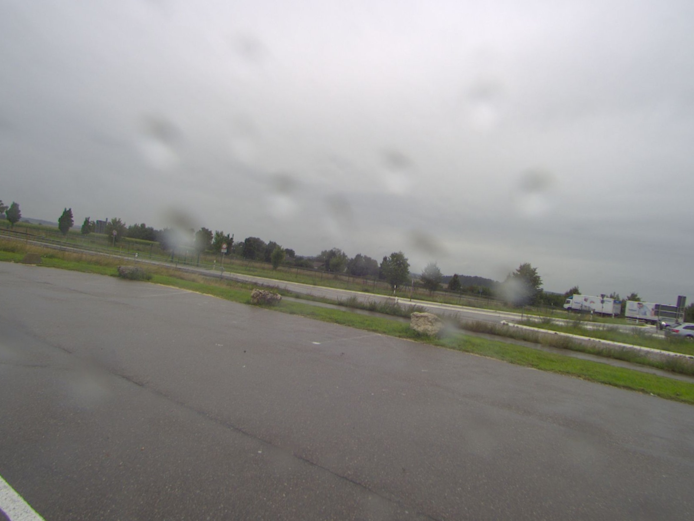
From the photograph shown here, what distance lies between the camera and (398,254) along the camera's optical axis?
48.8 m

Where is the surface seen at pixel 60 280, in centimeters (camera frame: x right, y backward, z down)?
(-916, -1381, 61)

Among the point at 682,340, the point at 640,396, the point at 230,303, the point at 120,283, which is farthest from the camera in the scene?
the point at 682,340

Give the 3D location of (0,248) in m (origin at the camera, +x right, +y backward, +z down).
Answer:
(-15.83, -19.83, -0.52)

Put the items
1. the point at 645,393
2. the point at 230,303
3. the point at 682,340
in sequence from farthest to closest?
the point at 682,340 > the point at 230,303 > the point at 645,393

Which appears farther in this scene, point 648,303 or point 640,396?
point 648,303

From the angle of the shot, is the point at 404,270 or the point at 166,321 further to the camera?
the point at 404,270

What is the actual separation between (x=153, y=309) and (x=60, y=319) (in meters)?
2.54

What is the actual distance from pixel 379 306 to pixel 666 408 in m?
20.5

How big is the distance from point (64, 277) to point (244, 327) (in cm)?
917

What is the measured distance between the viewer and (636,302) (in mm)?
70003

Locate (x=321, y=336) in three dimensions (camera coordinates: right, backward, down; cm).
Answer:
(-54, -907, 155)

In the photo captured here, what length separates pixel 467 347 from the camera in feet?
32.3

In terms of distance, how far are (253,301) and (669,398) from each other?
1055cm

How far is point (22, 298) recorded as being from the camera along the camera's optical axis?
9.29 metres

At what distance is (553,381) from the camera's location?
7.27m

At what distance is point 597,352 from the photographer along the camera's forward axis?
19.7 m

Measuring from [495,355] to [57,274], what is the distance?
14992 millimetres

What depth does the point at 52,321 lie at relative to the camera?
24.3 ft

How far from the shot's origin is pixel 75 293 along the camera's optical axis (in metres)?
11.2

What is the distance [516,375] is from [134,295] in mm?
10106

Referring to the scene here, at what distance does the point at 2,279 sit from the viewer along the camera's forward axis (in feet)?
39.8

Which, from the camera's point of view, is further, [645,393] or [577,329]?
[577,329]
